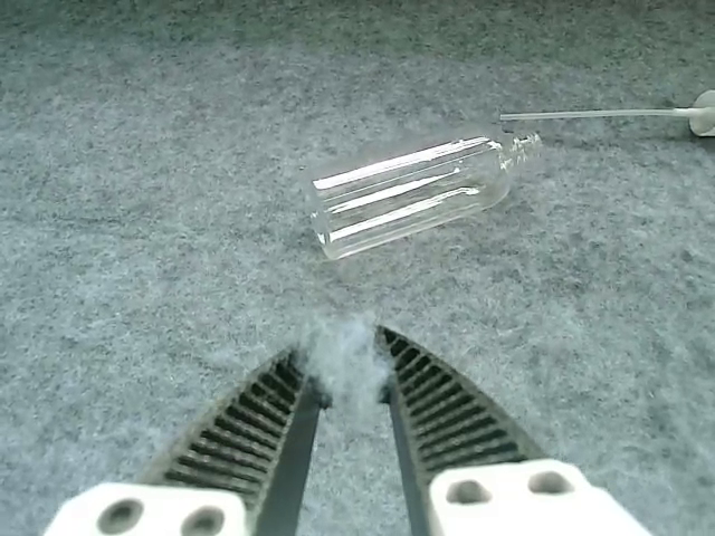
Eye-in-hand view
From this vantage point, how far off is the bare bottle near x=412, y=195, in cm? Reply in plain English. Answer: The distance from the camera to the bare bottle near x=412, y=195 is 25.2 centimetres.
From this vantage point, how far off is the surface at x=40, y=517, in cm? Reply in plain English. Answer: The distance from the camera to the surface at x=40, y=517 is 18.4 centimetres.
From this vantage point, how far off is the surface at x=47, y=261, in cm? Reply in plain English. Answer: The distance from the camera to the surface at x=47, y=261 is 23.6 centimetres.
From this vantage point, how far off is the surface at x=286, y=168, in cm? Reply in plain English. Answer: The distance from the camera to the surface at x=286, y=168 is 26.3 centimetres.
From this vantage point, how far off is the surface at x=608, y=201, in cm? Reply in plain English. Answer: The distance from the camera to the surface at x=608, y=201 is 25.2 centimetres.
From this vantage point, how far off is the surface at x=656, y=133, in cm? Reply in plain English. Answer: The distance from the camera to the surface at x=656, y=133 is 27.5 centimetres.
